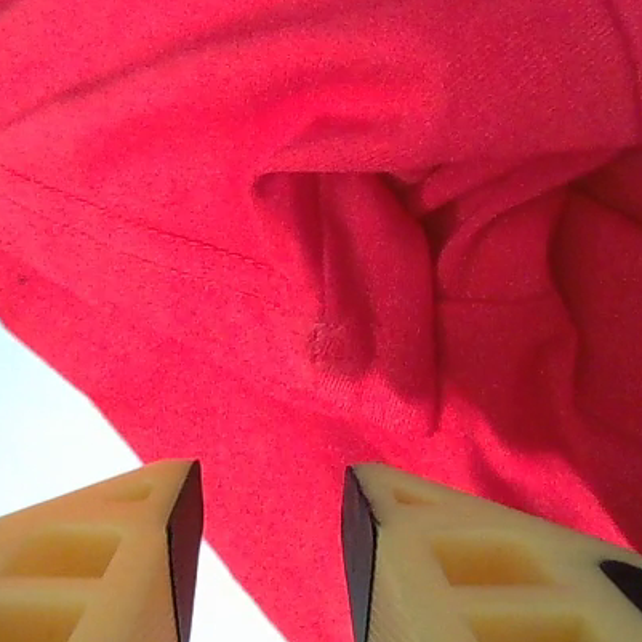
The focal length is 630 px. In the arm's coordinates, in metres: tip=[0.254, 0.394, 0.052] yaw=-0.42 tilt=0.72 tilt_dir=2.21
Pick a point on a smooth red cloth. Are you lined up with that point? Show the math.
Smooth red cloth: pixel (340, 173)
Going straight down, the gripper lands at: (365, 431)
Error right in the image ≈ -0.002 m
Error up in the image ≈ 0.047 m
Image right, in the arm's axes = (cos(yaw), sin(yaw)) = (cos(-0.42), sin(-0.42)) = (0.913, -0.408)
Image up, in the arm's axes = (-sin(yaw), cos(yaw)) = (0.408, 0.913)
Move = error right · image right + error up · image up = -0.002 · (0.913, -0.408) + 0.047 · (0.408, 0.913) = (0.017, 0.044) m
Goal = tip + move = (0.254, 0.394) + (0.017, 0.044) = (0.271, 0.438) m
Distance to move = √(0.017² + 0.044²) = 0.047 m
Lined up (within 0.02 m)? 0.047 ≥ 0.02, so no
